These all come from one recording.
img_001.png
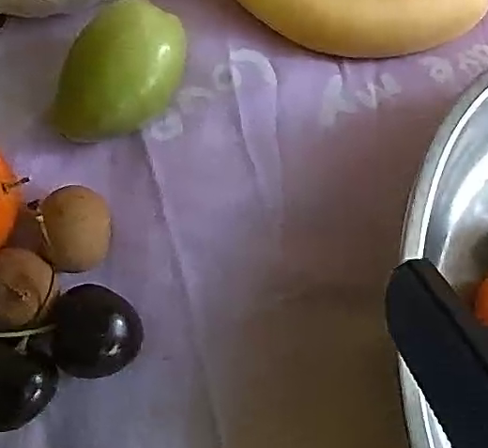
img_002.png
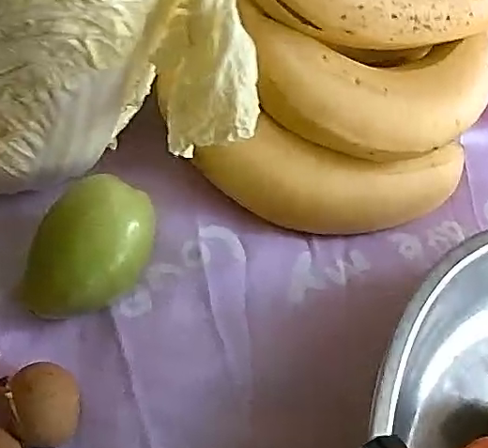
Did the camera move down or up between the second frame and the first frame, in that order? Down
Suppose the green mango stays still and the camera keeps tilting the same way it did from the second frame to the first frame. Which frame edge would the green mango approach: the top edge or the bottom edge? The top edge
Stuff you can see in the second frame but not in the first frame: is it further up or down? Up
